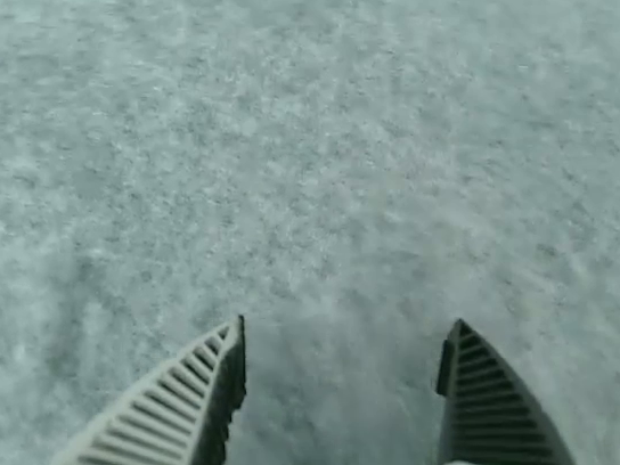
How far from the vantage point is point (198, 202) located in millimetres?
165

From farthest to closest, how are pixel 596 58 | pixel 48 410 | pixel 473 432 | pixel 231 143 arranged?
pixel 596 58, pixel 231 143, pixel 48 410, pixel 473 432

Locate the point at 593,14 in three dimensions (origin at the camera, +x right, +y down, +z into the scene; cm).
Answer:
(12.3, -9.4, 22.9)

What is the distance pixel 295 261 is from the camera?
165mm

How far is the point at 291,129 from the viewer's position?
18.2cm

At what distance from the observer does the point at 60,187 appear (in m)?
0.158

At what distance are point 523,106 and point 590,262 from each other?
2.55 inches

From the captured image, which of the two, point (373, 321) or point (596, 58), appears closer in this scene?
point (373, 321)

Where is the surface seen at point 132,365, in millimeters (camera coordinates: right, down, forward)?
(-50, 38, 145)

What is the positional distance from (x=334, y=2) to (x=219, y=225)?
10.6 centimetres

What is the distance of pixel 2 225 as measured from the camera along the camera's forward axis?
0.491ft

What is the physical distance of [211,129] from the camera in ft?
0.576

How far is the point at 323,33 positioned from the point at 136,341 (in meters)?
0.132

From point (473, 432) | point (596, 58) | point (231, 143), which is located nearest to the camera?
point (473, 432)

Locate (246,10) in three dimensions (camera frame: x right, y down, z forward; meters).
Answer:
(-0.024, -0.083, 0.198)

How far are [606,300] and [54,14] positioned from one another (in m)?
0.216

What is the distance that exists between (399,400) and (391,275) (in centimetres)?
4.0

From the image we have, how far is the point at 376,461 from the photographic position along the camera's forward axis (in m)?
0.150

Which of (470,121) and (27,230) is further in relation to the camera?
(470,121)

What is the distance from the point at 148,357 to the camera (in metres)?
0.146

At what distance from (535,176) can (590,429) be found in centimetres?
8.9

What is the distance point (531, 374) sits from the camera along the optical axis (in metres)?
0.168

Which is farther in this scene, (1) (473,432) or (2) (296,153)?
(2) (296,153)
